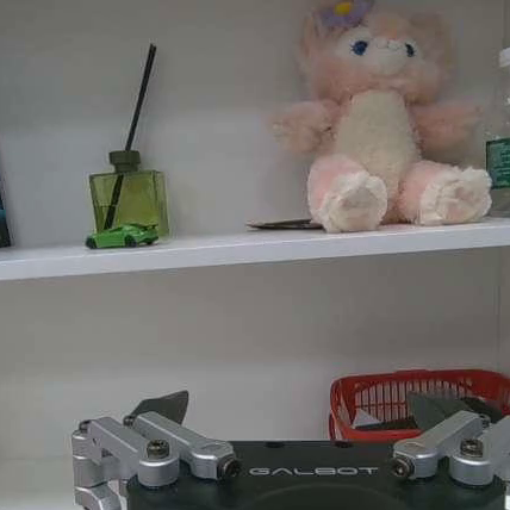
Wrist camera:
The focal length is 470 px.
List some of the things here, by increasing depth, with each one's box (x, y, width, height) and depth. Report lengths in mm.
green toy car: [86, 224, 72, 25]; 486 mm
pink plush toy: [274, 0, 217, 232]; 527 mm
green glass diffuser bottle: [89, 150, 80, 88]; 627 mm

